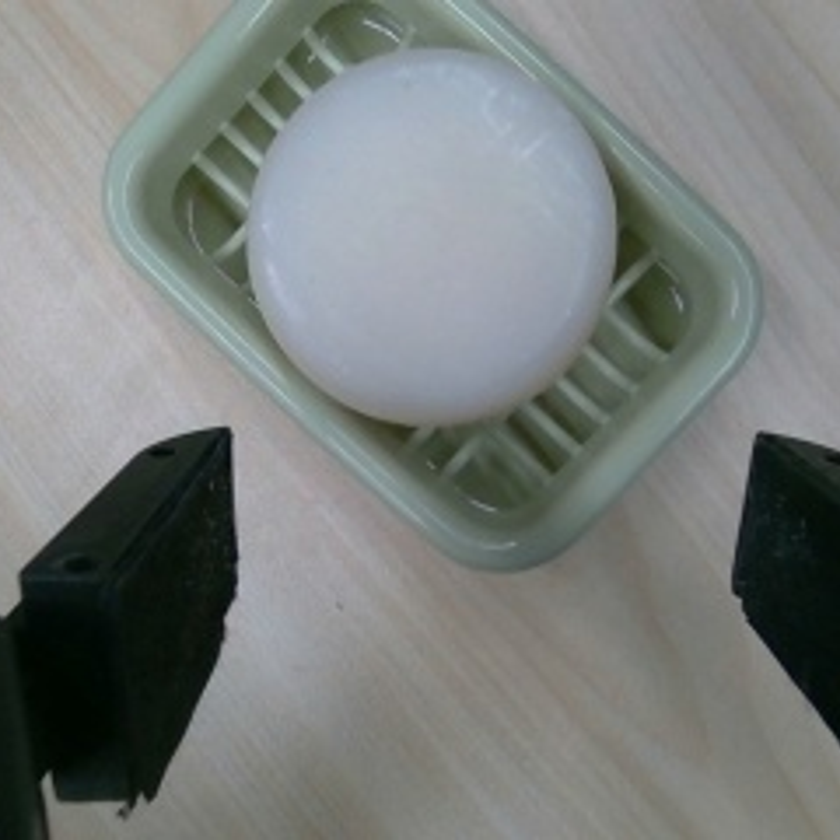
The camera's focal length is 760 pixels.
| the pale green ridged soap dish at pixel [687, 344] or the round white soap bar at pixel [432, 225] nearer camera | the round white soap bar |
